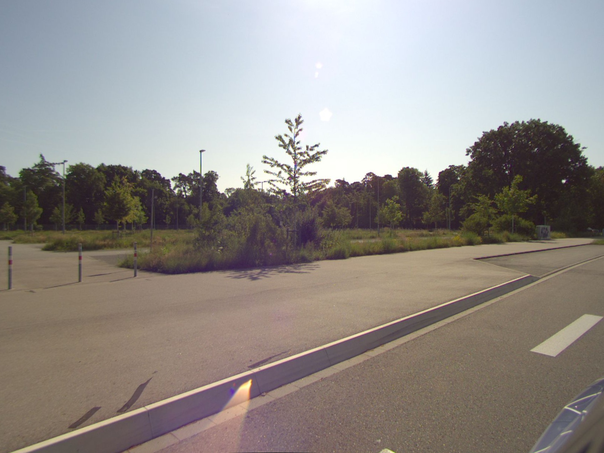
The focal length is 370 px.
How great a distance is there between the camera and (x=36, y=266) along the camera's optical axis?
44.6 feet

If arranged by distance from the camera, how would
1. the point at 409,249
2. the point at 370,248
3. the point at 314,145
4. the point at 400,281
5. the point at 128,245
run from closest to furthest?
the point at 400,281, the point at 314,145, the point at 370,248, the point at 409,249, the point at 128,245

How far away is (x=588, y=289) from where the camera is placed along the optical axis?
927 cm

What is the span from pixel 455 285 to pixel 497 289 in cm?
84

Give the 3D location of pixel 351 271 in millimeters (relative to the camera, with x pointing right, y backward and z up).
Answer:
(1462, -11327, -1305)

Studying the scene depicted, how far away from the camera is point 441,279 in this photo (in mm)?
9635

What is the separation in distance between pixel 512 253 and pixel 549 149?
55.7 metres

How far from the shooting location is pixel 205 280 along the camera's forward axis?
960cm

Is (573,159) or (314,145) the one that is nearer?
(314,145)

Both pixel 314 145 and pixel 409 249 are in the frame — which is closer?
pixel 314 145

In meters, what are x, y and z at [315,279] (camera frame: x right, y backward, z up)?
(0.32, -9.74, -1.31)

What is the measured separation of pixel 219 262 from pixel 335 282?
4886mm

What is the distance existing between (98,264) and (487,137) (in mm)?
69976

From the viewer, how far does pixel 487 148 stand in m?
70.7

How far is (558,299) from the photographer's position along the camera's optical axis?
786cm

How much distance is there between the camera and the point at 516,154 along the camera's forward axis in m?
66.8

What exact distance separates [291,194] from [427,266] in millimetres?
6137

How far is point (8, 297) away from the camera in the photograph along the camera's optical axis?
7.11 metres

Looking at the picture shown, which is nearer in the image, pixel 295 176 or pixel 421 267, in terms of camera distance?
pixel 421 267

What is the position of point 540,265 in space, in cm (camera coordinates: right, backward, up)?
(871, -1444, -136)

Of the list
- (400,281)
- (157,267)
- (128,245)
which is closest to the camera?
(400,281)

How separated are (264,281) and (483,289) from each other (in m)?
4.82

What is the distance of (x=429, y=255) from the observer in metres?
18.1
